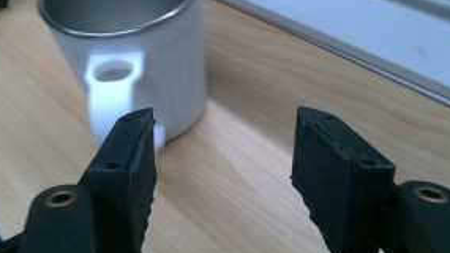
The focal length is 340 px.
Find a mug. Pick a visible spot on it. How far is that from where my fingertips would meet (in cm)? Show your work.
Where the fingertips would meet: at (223, 128), depth ≈ 11.2 cm
Mug: at (119, 0), depth ≈ 20.8 cm
Forward = object depth - fingertip depth = 20.8 - 11.2 = 9.6 cm
Right of the fingertips ≈ -5.6 cm
Down from the fingertips ≈ -7.2 cm
Total distance = √(forward² + right² + down²) = √(9.6² + (-5.6)² + (-7.2)²) = 13.2 cm
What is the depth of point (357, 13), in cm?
28.4
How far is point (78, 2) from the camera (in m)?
0.20
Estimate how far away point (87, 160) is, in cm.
23.4
